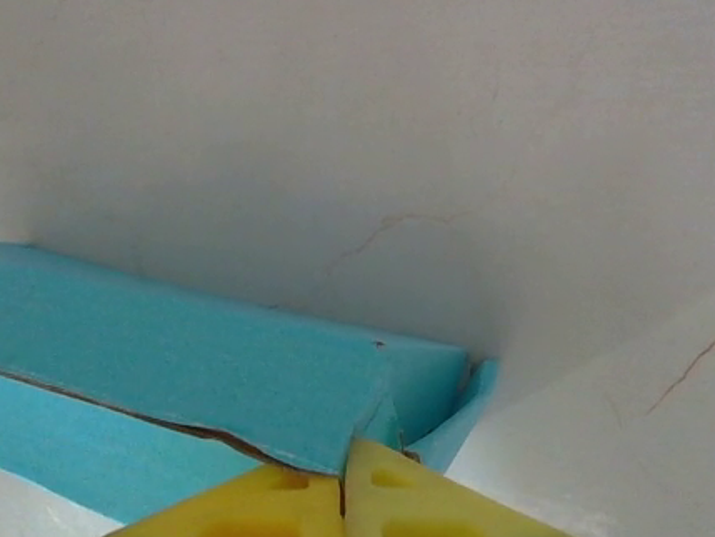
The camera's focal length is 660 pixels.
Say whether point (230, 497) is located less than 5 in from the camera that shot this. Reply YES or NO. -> YES
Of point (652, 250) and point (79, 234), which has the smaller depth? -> Point (652, 250)
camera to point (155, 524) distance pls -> Roughly 2.8 in
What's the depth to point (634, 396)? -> Roughly 8.2 in
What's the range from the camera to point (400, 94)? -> Roughly 8.7 in
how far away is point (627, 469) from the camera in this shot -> Roughly 8.4 in
